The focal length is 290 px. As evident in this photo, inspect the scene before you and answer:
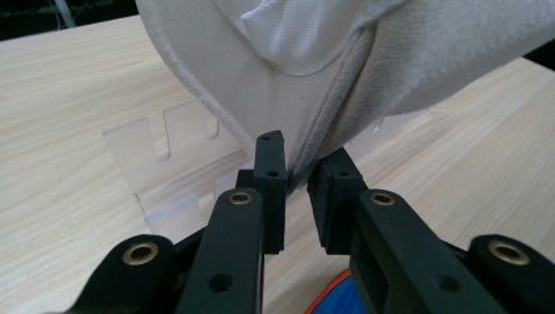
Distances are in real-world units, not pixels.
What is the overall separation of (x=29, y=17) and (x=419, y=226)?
5.860ft

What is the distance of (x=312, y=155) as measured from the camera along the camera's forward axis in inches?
3.64

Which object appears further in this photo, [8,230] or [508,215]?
[508,215]

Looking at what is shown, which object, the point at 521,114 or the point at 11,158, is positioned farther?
the point at 521,114

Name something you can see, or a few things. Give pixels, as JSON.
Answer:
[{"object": "clear rack", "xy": [169, 162]}]

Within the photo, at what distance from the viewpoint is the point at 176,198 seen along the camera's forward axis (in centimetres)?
20.9

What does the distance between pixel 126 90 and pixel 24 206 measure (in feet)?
0.445

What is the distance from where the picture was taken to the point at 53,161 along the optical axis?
223 mm

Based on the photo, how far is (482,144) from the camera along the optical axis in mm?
281

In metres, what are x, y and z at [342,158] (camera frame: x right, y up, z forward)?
(0.021, -0.001, 0.094)

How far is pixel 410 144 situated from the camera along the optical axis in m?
0.270

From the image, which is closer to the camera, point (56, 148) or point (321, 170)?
point (321, 170)

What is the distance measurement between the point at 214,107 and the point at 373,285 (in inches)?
5.16

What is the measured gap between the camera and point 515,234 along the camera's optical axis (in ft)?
0.715

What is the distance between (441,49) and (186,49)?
0.430 feet

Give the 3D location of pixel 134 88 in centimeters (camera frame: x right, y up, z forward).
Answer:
(-14.6, 7.0, 28.8)

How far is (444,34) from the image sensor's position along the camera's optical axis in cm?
6.6

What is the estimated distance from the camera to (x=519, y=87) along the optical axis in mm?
359
